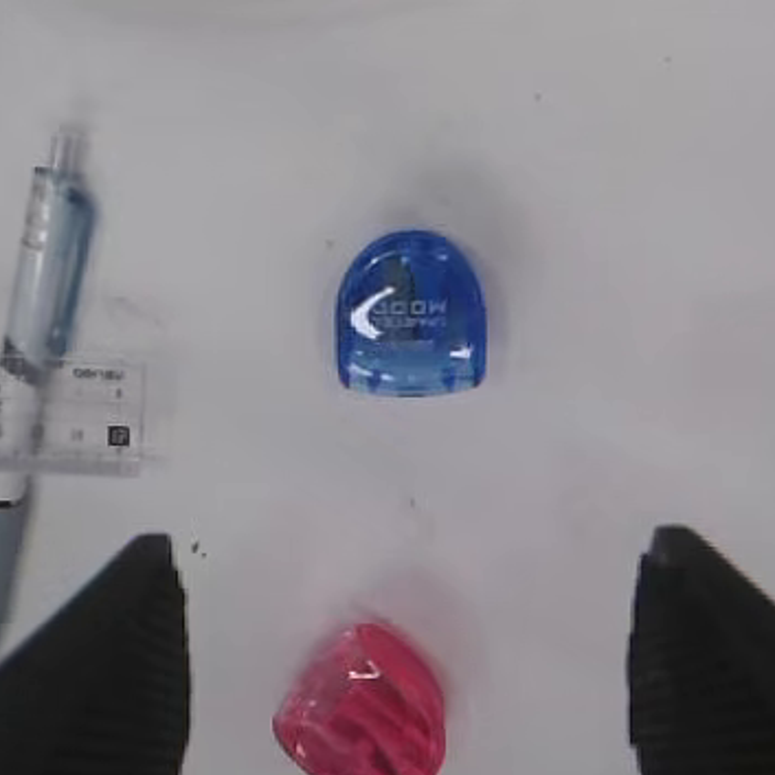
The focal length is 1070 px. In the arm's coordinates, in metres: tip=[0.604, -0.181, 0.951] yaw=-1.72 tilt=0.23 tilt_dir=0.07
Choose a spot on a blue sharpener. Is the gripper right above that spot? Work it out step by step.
Blue sharpener: pixel (411, 315)
Going straight down, the gripper lands at: (422, 327)
Gap right in the image ≈ -0.003 m
Gap up in the image ≈ 0.004 m
Image right, in the arm's axes = (cos(yaw), sin(yaw)) = (cos(-1.72), sin(-1.72)) = (-0.149, -0.989)
Image up, in the arm's axes = (-sin(yaw), cos(yaw)) = (0.989, -0.149)
Move = gap right × image right + gap up × image up = -0.003 × (-0.149, -0.989) + 0.004 × (0.989, -0.149) = (0.004, 0.002) m
Target = tip + move = (0.604, -0.181) + (0.004, 0.002) = (0.608, -0.179) m
Distance to move = √(0.004² + 0.002²) = 0.004 m
Lined up (within 0.02 m)? 0.004 < 0.02, so yes
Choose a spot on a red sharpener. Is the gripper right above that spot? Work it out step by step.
Red sharpener: pixel (365, 710)
Going straight down, the gripper lands at: (422, 327)
Gap right in the image ≈ -0.014 m
Gap up in the image ≈ -0.096 m
Image right, in the arm's axes = (cos(yaw), sin(yaw)) = (cos(-1.72), sin(-1.72)) = (-0.149, -0.989)
Image up, in the arm's axes = (-sin(yaw), cos(yaw)) = (0.989, -0.149)
Move = gap right × image right + gap up × image up = -0.014 × (-0.149, -0.989) + (-0.096) × (0.989, -0.149) = (-0.093, 0.028) m
Target = tip + move = (0.604, -0.181) + (-0.093, 0.028) = (0.511, -0.153) m
Distance to move = √((-0.093)² + 0.028²) = 0.097 m
Lined up (within 0.02 m)? 0.097 ≥ 0.02, so no
